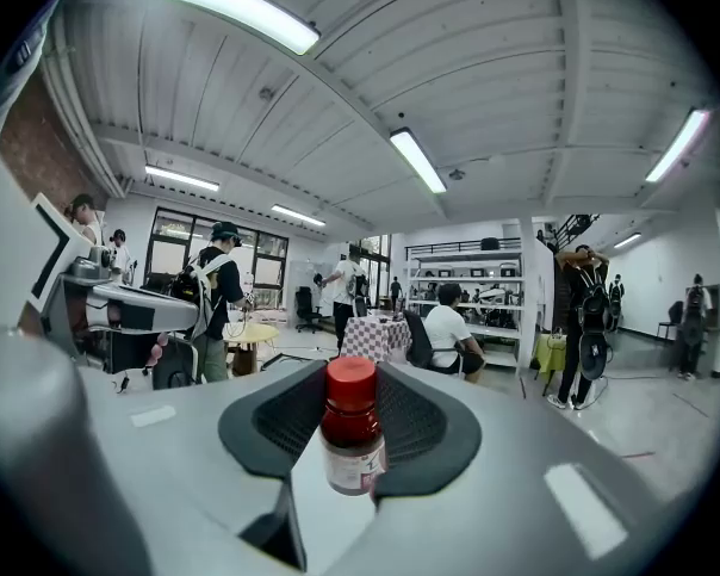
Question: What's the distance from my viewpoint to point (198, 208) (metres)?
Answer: 3.002 metres.

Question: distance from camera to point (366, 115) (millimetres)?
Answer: 1219 millimetres.

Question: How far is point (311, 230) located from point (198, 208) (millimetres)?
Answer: 3049 millimetres.

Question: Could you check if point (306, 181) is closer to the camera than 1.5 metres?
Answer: No.

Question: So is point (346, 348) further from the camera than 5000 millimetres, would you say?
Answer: No.

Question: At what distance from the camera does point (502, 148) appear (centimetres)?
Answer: 146.0 centimetres.

